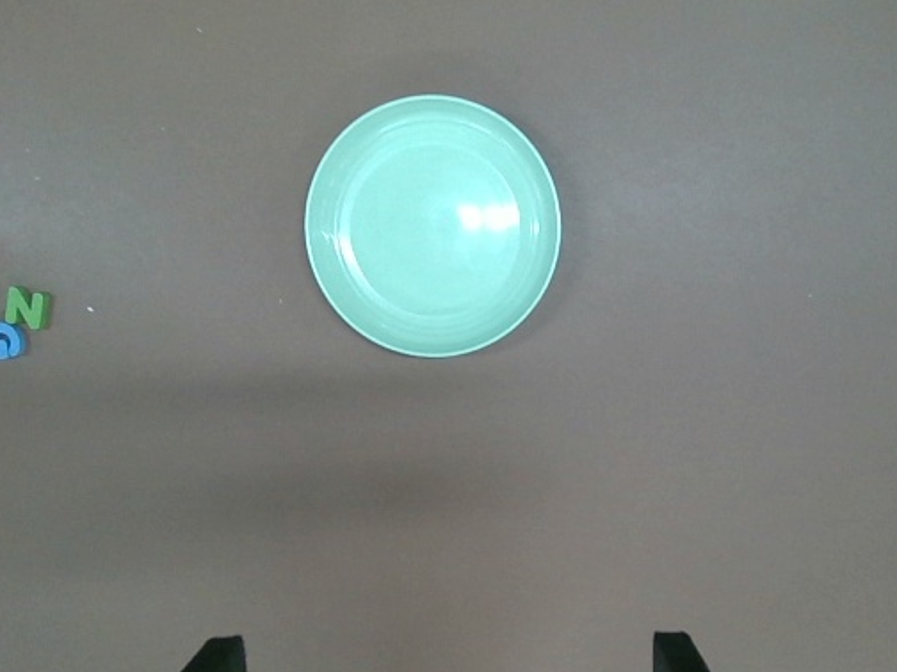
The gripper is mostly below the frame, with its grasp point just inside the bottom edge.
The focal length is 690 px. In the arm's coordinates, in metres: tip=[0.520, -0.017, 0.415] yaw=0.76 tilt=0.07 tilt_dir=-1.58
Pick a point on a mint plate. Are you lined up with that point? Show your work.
Mint plate: pixel (431, 226)
Going straight down, the gripper lands at: (500, 385)
Gap right in the image ≈ -0.054 m
Gap up in the image ≈ 0.130 m
Image right, in the arm's axes = (cos(yaw), sin(yaw)) = (cos(0.76), sin(0.76)) = (0.725, 0.689)
Image up, in the arm's axes = (-sin(yaw), cos(yaw)) = (-0.689, 0.725)
Move = gap right * image right + gap up * image up = -0.054 * (0.725, 0.689) + 0.130 * (-0.689, 0.725) = (-0.129, 0.057) m
Goal = tip + move = (0.520, -0.017) + (-0.129, 0.057) = (0.391, 0.040) m
Distance to move = sqrt((-0.129)^2 + 0.057^2) = 0.141 m
Lined up (within 0.02 m)? 0.141 >= 0.02, so no
